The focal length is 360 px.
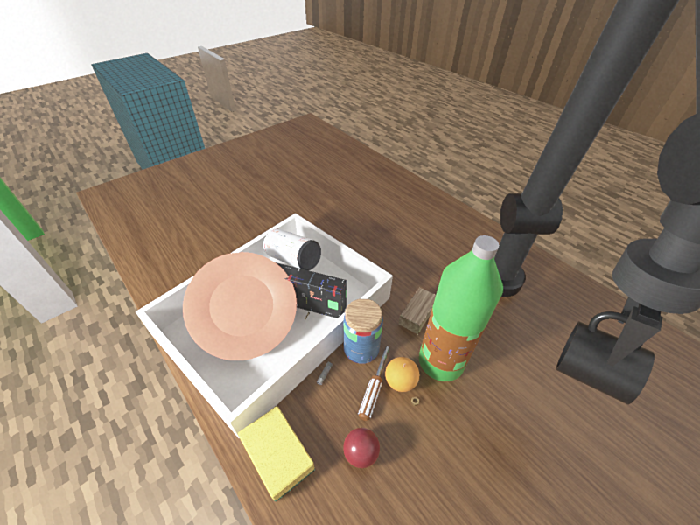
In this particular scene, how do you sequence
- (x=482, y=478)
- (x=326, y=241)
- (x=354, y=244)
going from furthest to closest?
1. (x=354, y=244)
2. (x=326, y=241)
3. (x=482, y=478)

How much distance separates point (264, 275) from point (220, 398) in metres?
0.236

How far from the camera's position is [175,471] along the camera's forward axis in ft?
4.110

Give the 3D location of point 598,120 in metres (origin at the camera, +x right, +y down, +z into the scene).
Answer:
(0.351, -0.201, 0.513)

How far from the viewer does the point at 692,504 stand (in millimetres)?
541

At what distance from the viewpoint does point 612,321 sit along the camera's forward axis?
0.766m

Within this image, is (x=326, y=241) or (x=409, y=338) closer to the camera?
(x=409, y=338)

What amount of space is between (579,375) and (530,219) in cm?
29.5

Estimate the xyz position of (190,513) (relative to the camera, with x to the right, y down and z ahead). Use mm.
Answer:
(-515, 809, 1170)

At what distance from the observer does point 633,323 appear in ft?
1.229

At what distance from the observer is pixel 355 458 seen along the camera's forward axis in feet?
1.768

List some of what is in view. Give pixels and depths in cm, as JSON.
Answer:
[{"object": "bottle", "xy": [461, 311], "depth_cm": 51.8}, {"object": "mug", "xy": [594, 360], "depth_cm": 46.3}, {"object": "block", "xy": [417, 311], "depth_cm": 74.0}, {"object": "can", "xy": [292, 248], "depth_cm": 73.1}]

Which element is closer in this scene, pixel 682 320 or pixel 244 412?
pixel 244 412

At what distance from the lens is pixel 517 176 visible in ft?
8.290

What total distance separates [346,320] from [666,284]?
42.6 cm

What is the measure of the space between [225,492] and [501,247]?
1176mm

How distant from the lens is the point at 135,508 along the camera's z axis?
1.177 metres

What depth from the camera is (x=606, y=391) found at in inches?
18.39
